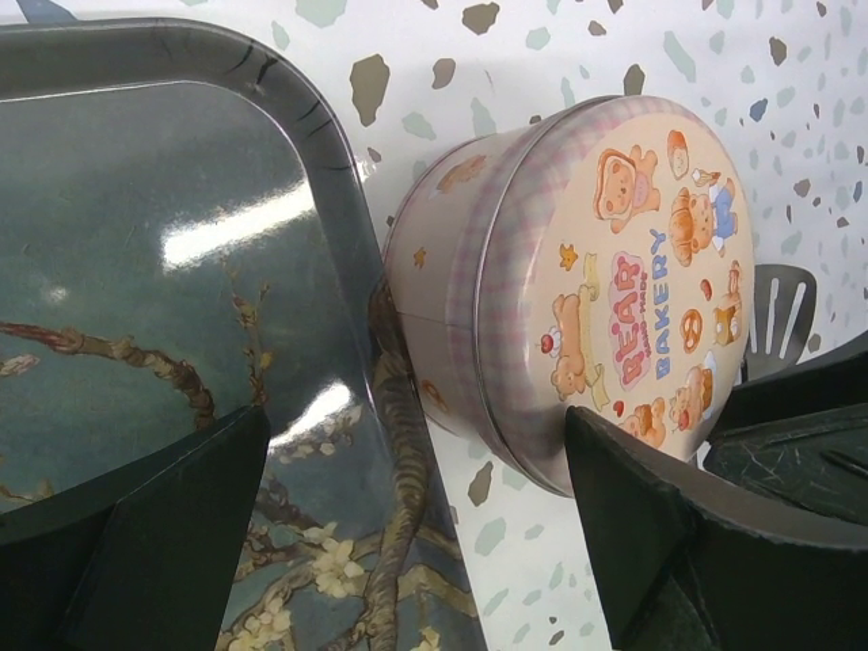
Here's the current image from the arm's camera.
For the fingertips to be even with the round tin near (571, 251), the arm must advance 34 millimeters.
With respect to the fingers, the round tin is located on the right.
